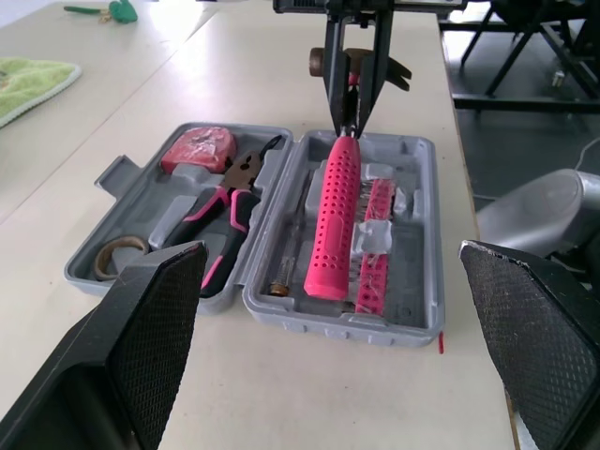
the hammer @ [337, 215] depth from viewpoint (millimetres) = 215
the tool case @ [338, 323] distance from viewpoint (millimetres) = 212
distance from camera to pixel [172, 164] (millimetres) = 336
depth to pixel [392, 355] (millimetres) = 216
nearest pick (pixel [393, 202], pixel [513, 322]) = pixel [513, 322]
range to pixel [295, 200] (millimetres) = 295
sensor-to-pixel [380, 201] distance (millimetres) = 284
